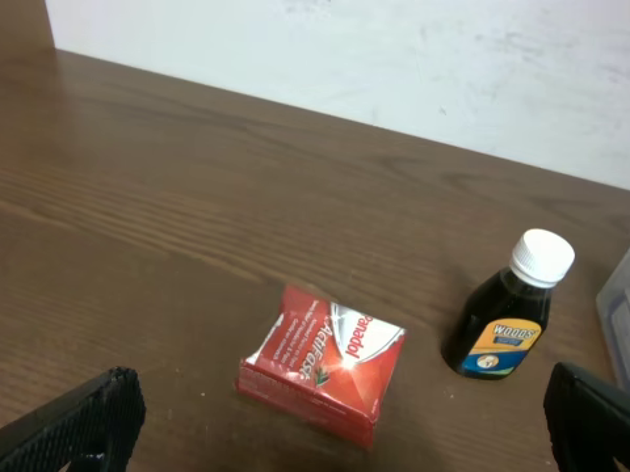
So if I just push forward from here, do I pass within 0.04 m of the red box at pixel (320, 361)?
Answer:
No.
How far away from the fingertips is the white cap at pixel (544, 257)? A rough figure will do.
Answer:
18 cm.
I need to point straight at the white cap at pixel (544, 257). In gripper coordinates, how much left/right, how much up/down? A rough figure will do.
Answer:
12 cm to the right, then 4 cm down.
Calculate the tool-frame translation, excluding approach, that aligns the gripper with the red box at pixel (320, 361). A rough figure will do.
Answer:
1 cm to the left, then 10 cm down.
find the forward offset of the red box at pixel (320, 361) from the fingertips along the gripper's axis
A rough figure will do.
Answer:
12 cm.
